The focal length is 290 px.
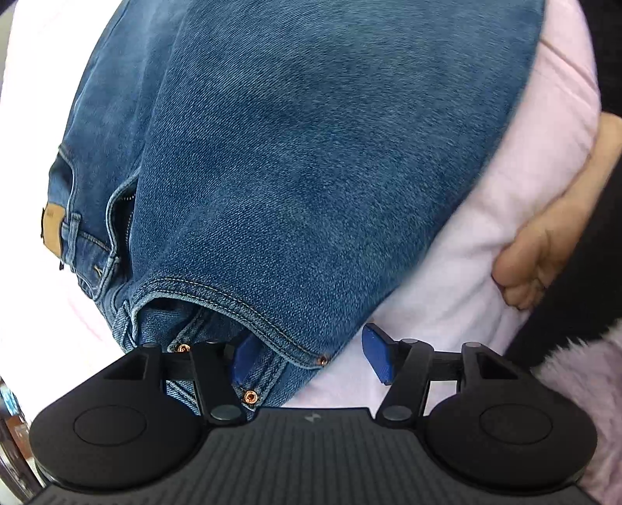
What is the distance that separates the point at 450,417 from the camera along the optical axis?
2.15 inches

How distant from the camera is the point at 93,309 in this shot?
9.06 inches

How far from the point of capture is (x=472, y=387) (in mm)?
64

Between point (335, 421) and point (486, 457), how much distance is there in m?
0.04

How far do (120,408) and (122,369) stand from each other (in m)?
0.03

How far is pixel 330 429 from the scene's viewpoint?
56 millimetres

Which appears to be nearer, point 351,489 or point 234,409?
point 351,489

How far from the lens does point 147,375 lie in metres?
0.07

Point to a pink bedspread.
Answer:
[447, 295]

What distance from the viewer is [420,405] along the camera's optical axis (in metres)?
0.06

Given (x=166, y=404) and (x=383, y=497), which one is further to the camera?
(x=166, y=404)

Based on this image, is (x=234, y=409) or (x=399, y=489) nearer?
(x=399, y=489)

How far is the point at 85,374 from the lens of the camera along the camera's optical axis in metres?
0.25

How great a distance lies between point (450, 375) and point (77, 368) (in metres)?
0.40

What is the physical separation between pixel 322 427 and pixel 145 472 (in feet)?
0.13

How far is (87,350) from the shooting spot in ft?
0.80

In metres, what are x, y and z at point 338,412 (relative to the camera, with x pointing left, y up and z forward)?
(-0.005, -0.036, 0.061)

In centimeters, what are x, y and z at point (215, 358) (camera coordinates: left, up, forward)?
(3.3, -3.3, 8.8)
